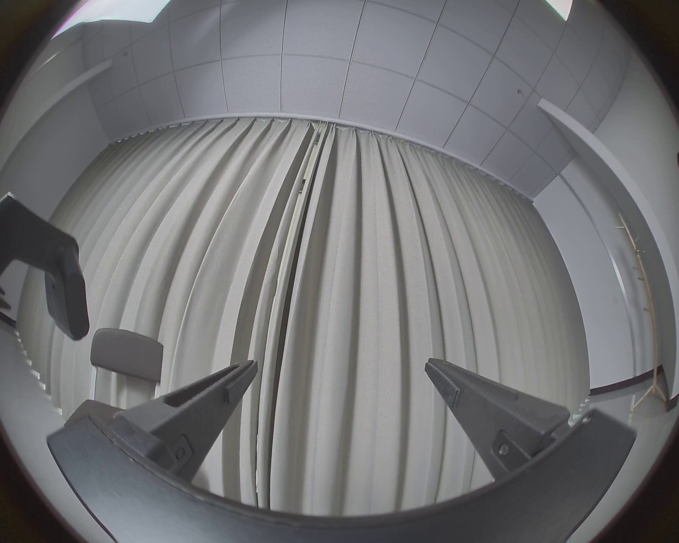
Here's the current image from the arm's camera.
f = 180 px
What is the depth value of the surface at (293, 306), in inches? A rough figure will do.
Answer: 27 inches
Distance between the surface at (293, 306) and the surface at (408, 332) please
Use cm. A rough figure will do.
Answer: 49 centimetres
